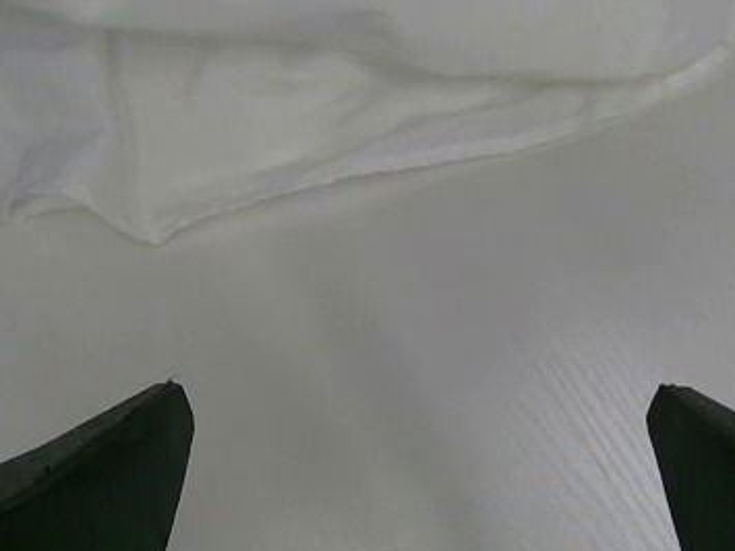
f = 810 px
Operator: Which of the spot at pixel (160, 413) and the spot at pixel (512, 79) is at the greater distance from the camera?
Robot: spot at pixel (512, 79)
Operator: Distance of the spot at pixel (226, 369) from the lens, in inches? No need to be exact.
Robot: 14
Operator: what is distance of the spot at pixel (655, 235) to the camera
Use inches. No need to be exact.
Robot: 14
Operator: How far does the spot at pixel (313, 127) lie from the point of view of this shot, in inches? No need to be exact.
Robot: 15
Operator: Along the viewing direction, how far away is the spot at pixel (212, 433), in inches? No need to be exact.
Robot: 14
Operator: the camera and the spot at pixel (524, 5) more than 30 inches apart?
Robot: No.
